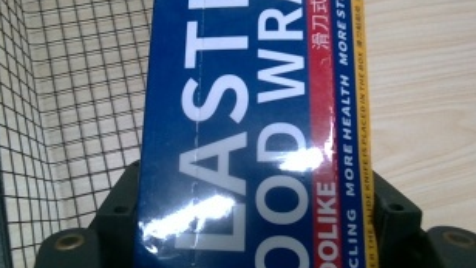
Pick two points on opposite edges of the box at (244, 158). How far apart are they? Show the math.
True size ≈ 5.0 cm
Edges: (141, 158), (368, 158)
Size in the image = 368 − 141 = 227 px
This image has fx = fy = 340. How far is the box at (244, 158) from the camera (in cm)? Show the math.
Distance = focal length × true size ÷ size in the image = 340 × 5.0 ÷ 227 = 7.5 cm
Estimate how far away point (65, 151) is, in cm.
24.1
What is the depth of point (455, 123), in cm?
27.4
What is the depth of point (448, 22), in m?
0.289
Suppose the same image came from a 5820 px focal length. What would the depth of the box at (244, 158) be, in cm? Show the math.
Distance = focal length × true size ÷ size in the image = 5820 × 5.0 ÷ 227 = 128.2 cm
